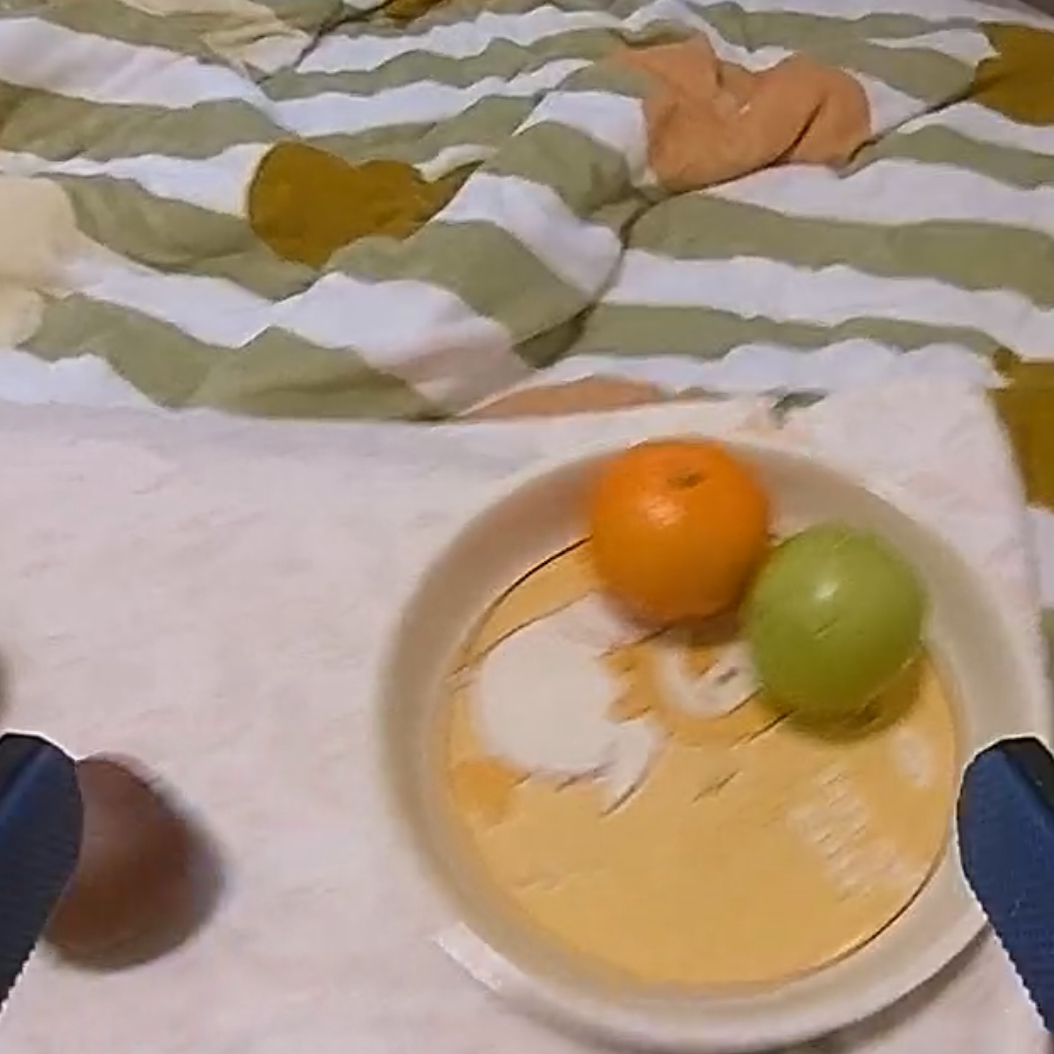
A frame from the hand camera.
Question: in the frame, does the green apple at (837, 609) sit left or right of the orange at (677, 515)?
Answer: right

Question: Is the orange at (677, 515) wider than 4 centimetres across? Return a boolean.
Answer: true

